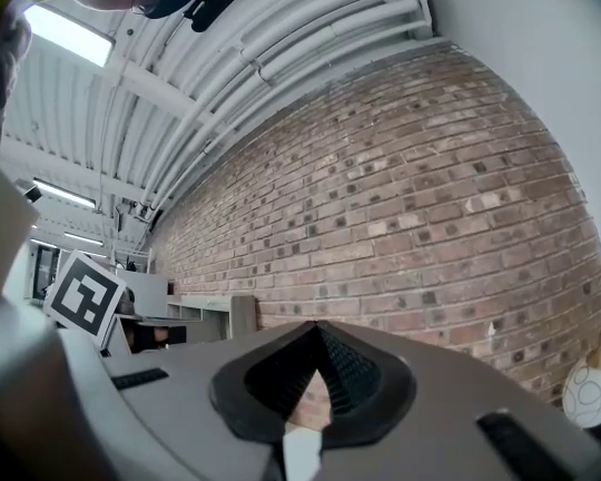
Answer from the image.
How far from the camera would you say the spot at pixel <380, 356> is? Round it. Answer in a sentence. The spot at pixel <380, 356> is at a depth of 0.06 meters.
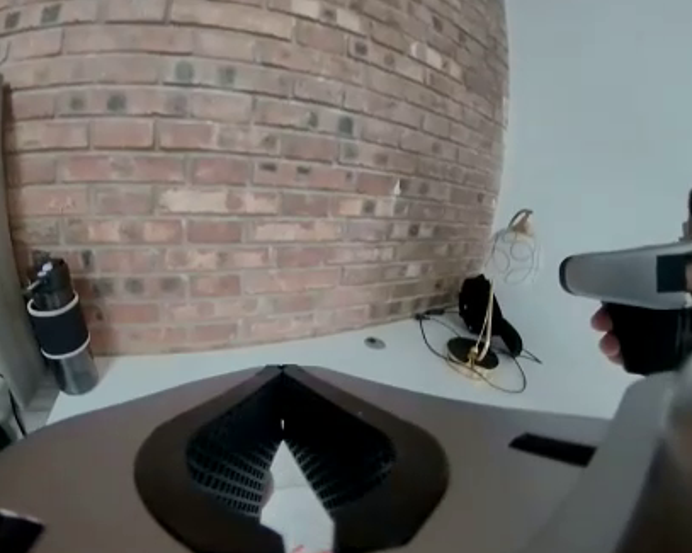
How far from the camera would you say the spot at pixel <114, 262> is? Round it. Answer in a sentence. The spot at pixel <114, 262> is at a depth of 0.35 meters.
